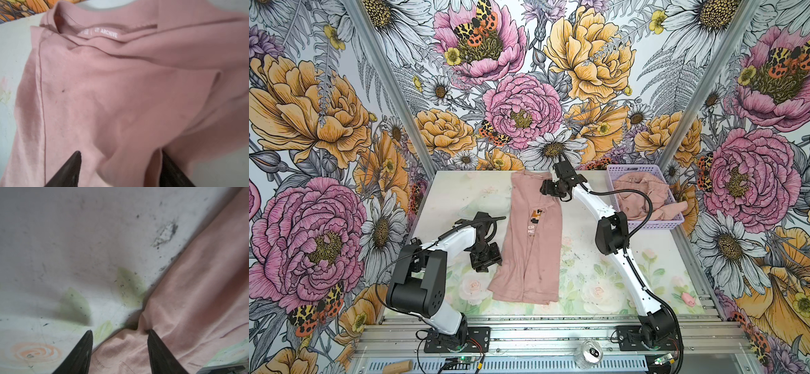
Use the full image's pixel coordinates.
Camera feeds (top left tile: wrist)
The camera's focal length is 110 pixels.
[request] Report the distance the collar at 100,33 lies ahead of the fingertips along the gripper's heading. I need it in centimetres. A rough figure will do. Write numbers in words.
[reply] Nine centimetres.
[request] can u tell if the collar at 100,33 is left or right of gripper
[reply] Left.
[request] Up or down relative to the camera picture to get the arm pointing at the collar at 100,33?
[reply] Up.
